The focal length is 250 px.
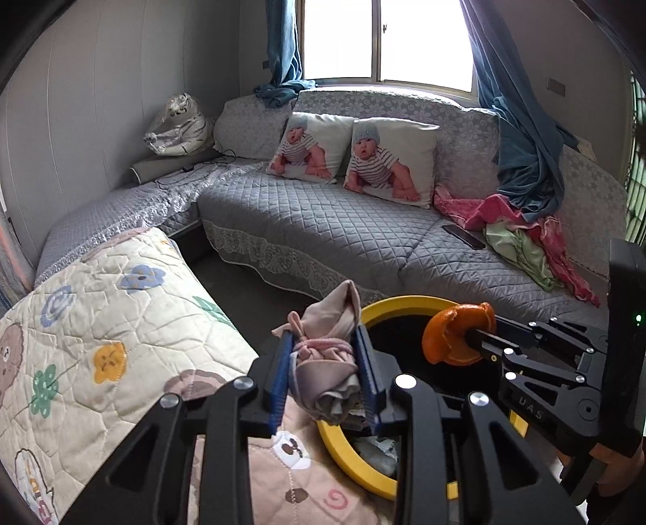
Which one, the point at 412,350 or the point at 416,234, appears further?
the point at 416,234

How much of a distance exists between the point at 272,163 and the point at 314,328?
1.225 m

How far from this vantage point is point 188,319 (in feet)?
0.892

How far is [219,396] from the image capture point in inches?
2.68

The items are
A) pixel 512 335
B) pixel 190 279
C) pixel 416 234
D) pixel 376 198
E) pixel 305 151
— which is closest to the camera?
pixel 512 335

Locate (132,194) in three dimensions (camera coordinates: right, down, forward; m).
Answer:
(-1.153, -0.488, 1.110)

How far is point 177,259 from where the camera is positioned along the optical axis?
415mm

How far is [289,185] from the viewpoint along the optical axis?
40.33 inches

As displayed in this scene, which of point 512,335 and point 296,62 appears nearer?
point 512,335

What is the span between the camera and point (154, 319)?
9.85 inches

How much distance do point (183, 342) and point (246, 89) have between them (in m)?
2.391

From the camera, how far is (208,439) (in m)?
0.050

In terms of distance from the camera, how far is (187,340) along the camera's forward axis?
242 millimetres

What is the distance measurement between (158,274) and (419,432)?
1.311 ft

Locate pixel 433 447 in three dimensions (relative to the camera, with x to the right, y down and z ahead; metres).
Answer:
(0.029, 0.045, 0.049)

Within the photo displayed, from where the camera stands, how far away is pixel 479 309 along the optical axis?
172mm

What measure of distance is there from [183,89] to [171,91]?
110 mm

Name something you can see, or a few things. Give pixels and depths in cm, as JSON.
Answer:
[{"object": "tiger plush", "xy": [178, 125], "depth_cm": 133.0}, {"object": "grey quilted corner sofa", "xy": [323, 226], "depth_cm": 70.4}, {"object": "peel", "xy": [456, 335], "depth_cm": 17.6}, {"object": "yellow-rimmed black bin", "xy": [404, 302], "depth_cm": 32.9}, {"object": "phone", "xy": [464, 236], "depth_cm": 70.1}]
